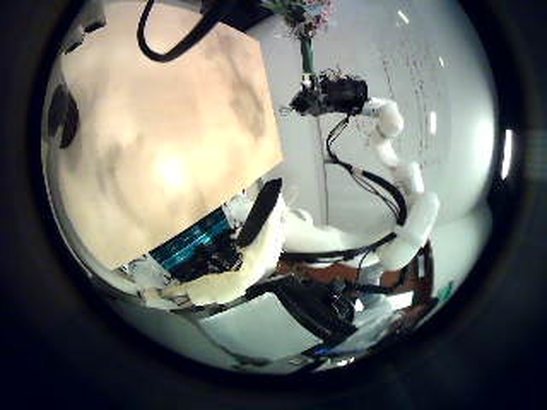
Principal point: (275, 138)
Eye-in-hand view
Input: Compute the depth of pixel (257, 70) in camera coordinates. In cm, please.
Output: 65 cm
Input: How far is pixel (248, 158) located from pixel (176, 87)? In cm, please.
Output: 38 cm
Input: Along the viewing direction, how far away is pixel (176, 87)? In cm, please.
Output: 31 cm
